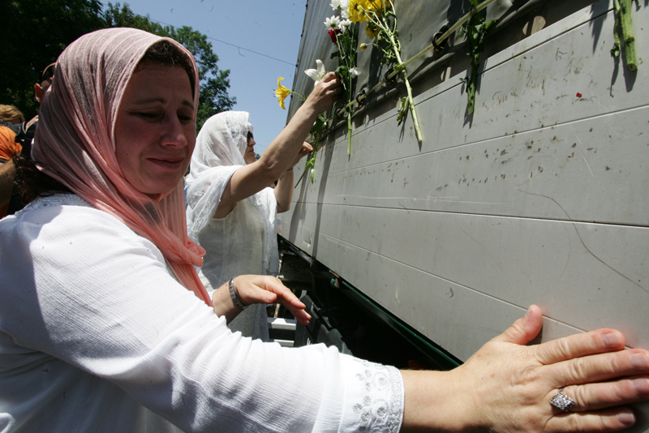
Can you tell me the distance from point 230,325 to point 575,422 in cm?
205

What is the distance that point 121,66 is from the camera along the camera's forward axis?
3.57 ft

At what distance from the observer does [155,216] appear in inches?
47.5

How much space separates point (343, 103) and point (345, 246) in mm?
1014

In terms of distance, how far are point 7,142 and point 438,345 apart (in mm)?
3735

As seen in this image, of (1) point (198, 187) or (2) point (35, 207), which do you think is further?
(1) point (198, 187)

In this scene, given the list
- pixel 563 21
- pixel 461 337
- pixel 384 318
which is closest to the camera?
pixel 563 21

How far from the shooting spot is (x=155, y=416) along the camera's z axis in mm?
965

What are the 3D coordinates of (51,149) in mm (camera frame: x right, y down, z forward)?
(-827, -203, 1072)

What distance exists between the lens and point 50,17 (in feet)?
50.5

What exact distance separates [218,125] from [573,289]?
2323 mm

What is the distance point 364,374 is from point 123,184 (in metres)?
0.89

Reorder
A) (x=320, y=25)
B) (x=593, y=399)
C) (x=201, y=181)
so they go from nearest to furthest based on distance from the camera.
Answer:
(x=593, y=399) < (x=201, y=181) < (x=320, y=25)

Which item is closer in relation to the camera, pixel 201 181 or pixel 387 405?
pixel 387 405

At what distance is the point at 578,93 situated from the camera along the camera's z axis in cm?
80

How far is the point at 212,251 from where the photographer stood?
8.02 ft

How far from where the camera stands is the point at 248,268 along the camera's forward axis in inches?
101

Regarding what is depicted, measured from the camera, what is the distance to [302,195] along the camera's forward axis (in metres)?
3.93

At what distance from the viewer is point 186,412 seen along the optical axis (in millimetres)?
738

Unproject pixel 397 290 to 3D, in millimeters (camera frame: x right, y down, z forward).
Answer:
(319, 323, 1539)

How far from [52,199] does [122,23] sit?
26174 mm

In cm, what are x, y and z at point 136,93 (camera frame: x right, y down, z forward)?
(-60, -39, 113)
